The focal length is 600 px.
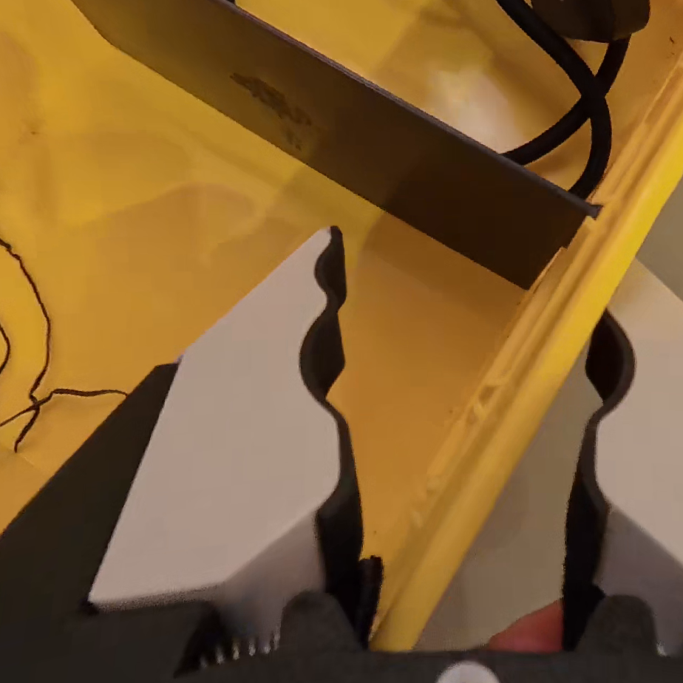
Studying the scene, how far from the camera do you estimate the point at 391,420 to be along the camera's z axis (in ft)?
0.630

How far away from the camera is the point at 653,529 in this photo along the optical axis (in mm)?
63

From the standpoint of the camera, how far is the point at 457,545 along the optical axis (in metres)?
0.102

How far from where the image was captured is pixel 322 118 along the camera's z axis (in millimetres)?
168

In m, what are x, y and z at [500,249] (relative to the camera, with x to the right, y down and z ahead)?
(0.048, -0.027, 0.169)

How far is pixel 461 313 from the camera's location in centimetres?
19.3

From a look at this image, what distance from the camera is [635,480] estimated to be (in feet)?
0.227

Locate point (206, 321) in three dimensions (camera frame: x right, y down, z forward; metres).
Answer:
(-0.041, -0.008, 0.211)

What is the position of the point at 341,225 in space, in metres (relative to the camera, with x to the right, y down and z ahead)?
(0.003, -0.041, 0.208)

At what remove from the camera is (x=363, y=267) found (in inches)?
8.04

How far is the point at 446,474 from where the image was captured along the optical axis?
122 millimetres

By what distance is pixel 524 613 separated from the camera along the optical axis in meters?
0.173
